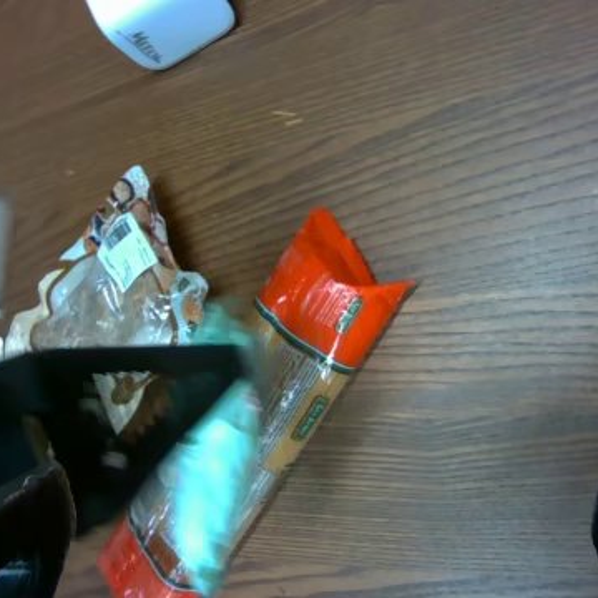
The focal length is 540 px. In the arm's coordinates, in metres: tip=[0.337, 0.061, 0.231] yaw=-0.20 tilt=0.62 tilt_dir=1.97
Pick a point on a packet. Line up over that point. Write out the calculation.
Packet: pixel (323, 313)
Spot straight below the gripper: (484, 382)
Gap right in the image ~ -0.087 m
Gap up in the image ~ 0.042 m
Image right, in the arm's axes = (cos(yaw), sin(yaw)) = (cos(-0.20), sin(-0.20)) = (0.980, -0.199)
Image up, in the arm's axes = (-sin(yaw), cos(yaw)) = (0.199, 0.980)
Move = gap right * image right + gap up * image up = -0.087 * (0.980, -0.199) + 0.042 * (0.199, 0.980) = (-0.077, 0.058) m
New position = tip + move = (0.337, 0.061) + (-0.077, 0.058) = (0.260, 0.119) m
Distance to move = sqrt((-0.077)**2 + 0.058**2) = 0.096 m
Already lined up (within 0.02 m)? 0.096 >= 0.02, so no
